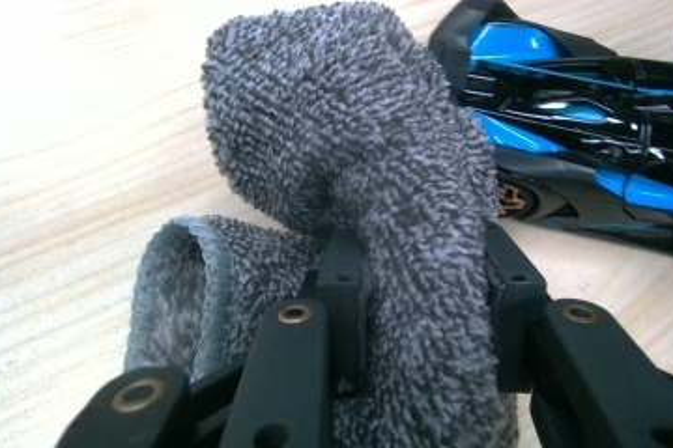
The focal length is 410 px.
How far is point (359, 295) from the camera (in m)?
0.07
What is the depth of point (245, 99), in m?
0.08
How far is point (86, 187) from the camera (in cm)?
13.4
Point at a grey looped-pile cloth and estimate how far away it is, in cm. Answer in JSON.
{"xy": [350, 150], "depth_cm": 7.6}
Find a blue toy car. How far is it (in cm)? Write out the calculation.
Position in the image: (632, 154)
Edge pixels: (583, 232), (624, 57)
Size in the image = sqrt((624 - 583)^2 + (232 - 57)^2) = 180 px
Real size: about 5.4 cm
Depth = focal length * real size / size in the image = 410 * 5.4 / 180 = 12.3 cm
